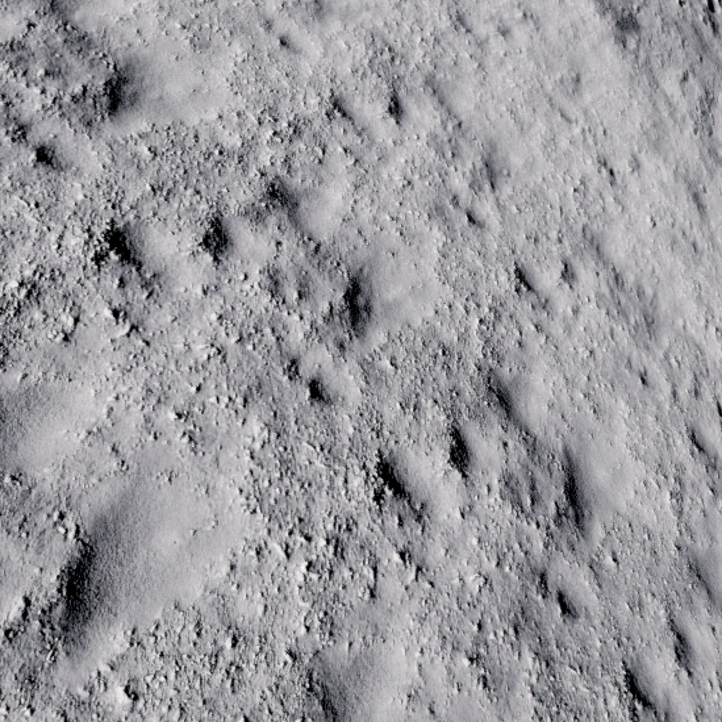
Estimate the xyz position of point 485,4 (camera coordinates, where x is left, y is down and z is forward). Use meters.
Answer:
(-2.73, -7.72, 9.10)

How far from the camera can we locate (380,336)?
224 inches

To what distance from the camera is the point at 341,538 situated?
15.0 feet

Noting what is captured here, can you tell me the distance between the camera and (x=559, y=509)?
5.65 meters

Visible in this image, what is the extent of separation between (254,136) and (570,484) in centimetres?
674

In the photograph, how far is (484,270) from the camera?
6738mm

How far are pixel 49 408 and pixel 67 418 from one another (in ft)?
0.62

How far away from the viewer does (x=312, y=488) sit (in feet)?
15.3

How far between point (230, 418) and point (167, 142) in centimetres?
380

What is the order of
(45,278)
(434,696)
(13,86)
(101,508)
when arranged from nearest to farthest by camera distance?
(101,508)
(434,696)
(45,278)
(13,86)

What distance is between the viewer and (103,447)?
4164 millimetres

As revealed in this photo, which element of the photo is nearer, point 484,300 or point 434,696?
point 434,696

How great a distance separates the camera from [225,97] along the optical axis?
6.22 m

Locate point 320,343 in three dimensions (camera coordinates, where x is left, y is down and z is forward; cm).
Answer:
(50, -21, 535)

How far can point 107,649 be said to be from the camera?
363cm

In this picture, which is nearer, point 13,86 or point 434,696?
point 434,696

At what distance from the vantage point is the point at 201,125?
594 cm

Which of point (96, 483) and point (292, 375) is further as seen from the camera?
point (292, 375)

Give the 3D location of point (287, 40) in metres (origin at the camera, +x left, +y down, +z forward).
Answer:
(1.18, -5.21, 6.97)

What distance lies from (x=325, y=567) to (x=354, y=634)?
0.71 meters

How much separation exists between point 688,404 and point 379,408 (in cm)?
603

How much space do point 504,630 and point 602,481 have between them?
8.85 ft

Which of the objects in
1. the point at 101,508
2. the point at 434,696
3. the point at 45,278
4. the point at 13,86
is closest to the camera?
the point at 101,508
